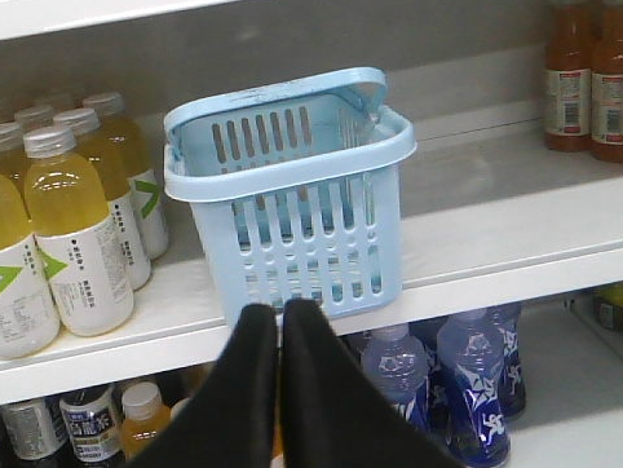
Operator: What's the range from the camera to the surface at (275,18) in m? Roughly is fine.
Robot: 0.80 metres
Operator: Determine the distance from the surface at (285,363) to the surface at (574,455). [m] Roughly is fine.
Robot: 0.77 metres
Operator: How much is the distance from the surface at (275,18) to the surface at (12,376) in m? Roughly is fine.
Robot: 0.52 metres
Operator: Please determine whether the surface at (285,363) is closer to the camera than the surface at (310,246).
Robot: yes
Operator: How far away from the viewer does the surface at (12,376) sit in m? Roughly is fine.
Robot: 0.54 metres
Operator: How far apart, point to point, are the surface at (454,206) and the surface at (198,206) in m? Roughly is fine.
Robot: 0.35 metres
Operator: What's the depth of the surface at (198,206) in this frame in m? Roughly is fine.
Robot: 0.47 metres
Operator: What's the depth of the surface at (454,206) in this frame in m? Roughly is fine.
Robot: 0.72 metres
